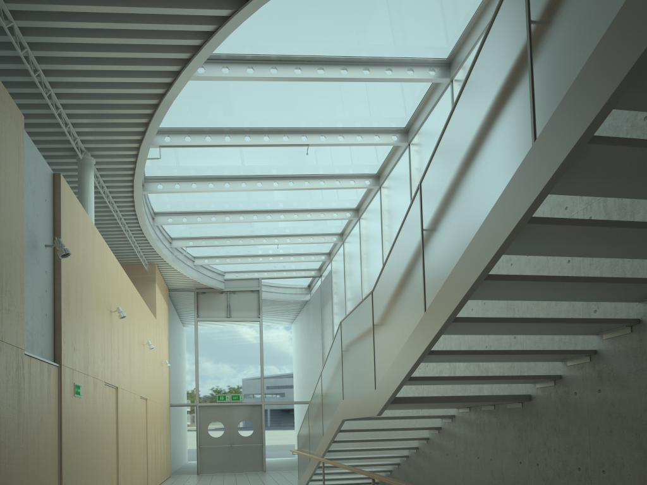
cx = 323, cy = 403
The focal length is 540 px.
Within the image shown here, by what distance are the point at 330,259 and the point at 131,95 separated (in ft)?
30.9

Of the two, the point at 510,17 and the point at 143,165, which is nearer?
the point at 510,17

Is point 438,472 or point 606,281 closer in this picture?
point 606,281

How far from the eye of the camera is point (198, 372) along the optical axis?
53.8ft

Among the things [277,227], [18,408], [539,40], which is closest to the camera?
[539,40]

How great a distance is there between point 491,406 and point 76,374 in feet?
15.7

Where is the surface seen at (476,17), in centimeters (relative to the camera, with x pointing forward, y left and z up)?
(630, -180, 452)

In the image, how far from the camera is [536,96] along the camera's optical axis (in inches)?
98.2

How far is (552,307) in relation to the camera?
16.3 feet

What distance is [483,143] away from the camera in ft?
9.89

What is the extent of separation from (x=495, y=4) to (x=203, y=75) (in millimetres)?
3449

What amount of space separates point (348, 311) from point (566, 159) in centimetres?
1128

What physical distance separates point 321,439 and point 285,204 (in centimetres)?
586

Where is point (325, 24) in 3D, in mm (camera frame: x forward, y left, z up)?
(6175, -25, 4353)

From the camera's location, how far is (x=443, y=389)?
7.53m

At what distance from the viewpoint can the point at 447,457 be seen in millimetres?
7442

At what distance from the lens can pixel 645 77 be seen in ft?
6.86

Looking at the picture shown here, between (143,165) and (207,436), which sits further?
(207,436)

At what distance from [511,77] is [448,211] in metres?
0.89

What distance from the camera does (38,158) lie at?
5289mm

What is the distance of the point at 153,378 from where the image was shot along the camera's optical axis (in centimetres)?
1267

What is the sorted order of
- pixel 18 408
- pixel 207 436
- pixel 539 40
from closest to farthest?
pixel 539 40 → pixel 18 408 → pixel 207 436

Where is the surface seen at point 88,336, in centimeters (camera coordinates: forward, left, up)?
(678, 297, 84)
